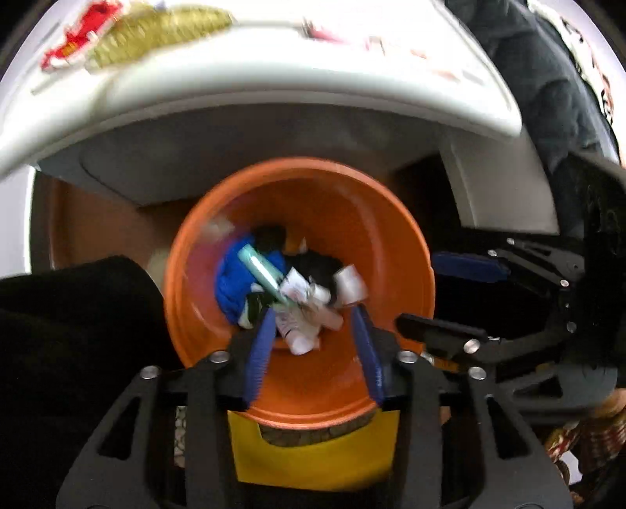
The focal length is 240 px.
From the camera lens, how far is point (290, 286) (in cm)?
34.6

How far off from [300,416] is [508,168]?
497 mm

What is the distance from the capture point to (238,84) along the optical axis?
0.105 meters

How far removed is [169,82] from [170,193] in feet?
0.968

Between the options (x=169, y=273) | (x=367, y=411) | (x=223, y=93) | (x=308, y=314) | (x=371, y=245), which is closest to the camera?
(x=223, y=93)

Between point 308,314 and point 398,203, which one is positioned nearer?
point 398,203

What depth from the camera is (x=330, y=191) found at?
0.783 ft

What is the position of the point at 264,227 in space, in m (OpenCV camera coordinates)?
(-0.074, -0.040, 0.351)

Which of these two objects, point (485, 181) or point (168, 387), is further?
point (485, 181)

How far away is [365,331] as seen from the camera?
100mm

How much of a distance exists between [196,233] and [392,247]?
0.197m

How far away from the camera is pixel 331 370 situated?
0.278 metres

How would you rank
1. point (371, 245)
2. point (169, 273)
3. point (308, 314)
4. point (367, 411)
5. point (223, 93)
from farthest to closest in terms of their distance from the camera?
point (308, 314)
point (371, 245)
point (367, 411)
point (169, 273)
point (223, 93)

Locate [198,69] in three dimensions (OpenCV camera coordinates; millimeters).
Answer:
(-64, -102, 92)

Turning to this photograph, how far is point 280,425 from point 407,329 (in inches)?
5.44

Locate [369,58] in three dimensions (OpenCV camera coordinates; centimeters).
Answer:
(3.9, -13.9, 12.6)

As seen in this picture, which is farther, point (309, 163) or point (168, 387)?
point (309, 163)

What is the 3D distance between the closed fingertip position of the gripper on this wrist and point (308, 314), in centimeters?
22.6

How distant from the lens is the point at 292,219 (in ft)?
1.129

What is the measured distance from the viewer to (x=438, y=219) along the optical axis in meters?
0.535

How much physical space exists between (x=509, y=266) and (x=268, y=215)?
28.9 cm

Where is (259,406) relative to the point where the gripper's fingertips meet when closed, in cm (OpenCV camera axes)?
(-4.9, 10.1, 5.0)

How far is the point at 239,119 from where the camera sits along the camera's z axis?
177 millimetres

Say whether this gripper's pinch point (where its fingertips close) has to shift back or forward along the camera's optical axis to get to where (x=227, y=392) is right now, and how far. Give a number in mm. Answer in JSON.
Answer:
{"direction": "back", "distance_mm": 65}

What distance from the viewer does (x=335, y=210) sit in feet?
0.926

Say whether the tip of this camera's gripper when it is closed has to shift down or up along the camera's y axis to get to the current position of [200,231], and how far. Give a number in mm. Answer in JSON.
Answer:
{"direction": "up", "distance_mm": 53}

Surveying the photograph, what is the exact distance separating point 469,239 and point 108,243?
0.759 meters
